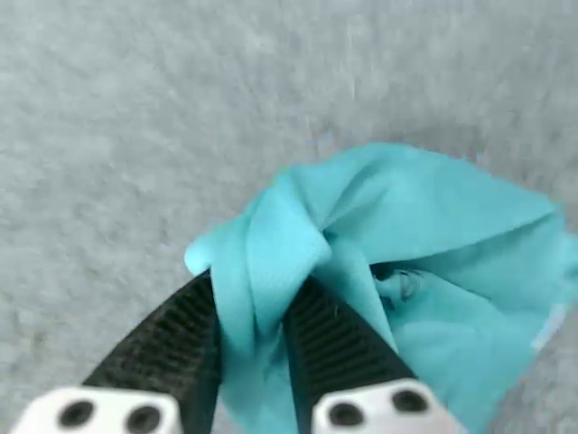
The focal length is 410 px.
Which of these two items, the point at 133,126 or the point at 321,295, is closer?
the point at 321,295

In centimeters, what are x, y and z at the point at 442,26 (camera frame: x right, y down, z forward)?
(9.1, -10.5, 23.6)

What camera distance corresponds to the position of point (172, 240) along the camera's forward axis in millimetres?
228

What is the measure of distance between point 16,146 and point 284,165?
0.150 m

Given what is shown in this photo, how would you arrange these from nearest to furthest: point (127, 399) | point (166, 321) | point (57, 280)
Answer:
1. point (127, 399)
2. point (166, 321)
3. point (57, 280)

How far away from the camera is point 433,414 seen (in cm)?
7.3

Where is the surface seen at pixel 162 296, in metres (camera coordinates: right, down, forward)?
(-0.067, 0.047, 0.228)

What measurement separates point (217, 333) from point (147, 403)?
30mm

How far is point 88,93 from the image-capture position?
0.231 m

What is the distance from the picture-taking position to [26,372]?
0.226 metres

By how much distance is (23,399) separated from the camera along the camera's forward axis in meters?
0.225

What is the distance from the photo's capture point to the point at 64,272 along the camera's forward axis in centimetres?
22.7

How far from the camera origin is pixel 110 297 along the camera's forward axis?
0.227 metres

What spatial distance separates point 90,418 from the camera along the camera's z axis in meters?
0.071

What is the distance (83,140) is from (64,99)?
2.5cm

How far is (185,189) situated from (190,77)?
0.063 m

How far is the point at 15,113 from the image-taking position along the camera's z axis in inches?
9.07

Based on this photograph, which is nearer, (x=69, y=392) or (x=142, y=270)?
(x=69, y=392)

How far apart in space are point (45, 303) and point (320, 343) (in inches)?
7.60

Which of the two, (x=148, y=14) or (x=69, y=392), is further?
(x=148, y=14)

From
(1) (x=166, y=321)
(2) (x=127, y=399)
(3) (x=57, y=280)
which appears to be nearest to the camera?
(2) (x=127, y=399)

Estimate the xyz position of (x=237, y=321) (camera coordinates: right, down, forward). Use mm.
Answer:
(-12, 29, 107)

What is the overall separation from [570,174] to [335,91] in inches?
5.75
